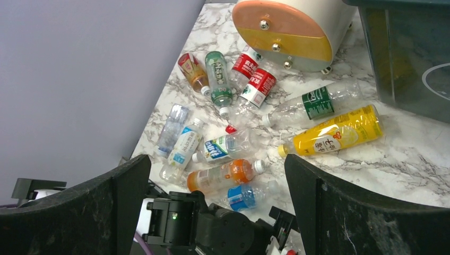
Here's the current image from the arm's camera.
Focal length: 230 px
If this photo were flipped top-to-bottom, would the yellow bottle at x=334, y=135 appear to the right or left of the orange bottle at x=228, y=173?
Right.
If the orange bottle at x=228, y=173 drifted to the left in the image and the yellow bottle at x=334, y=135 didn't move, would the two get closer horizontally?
No.
